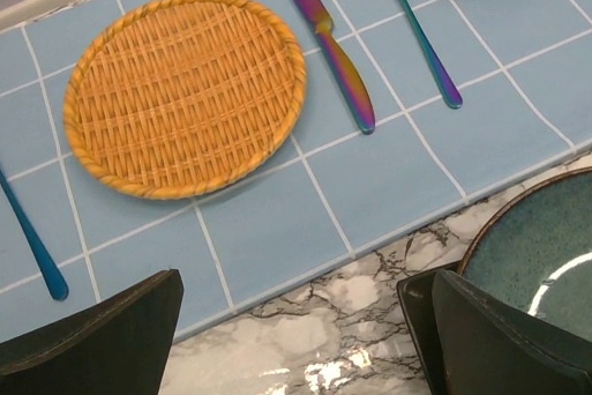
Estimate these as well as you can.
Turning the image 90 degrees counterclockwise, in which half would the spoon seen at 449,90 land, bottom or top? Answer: top
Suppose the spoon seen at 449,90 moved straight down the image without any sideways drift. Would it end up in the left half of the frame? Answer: no
